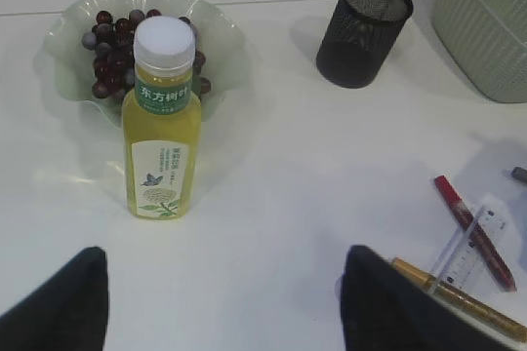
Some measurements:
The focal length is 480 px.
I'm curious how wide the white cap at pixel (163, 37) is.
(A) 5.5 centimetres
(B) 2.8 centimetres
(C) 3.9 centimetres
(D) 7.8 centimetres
C
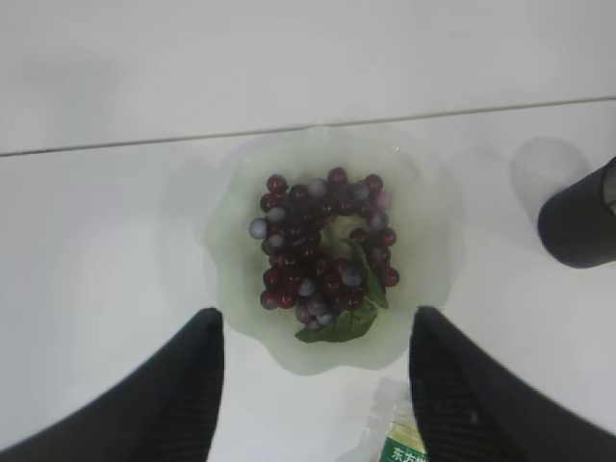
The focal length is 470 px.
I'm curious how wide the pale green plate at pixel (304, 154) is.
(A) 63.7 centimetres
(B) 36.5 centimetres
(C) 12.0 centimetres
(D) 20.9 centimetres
D
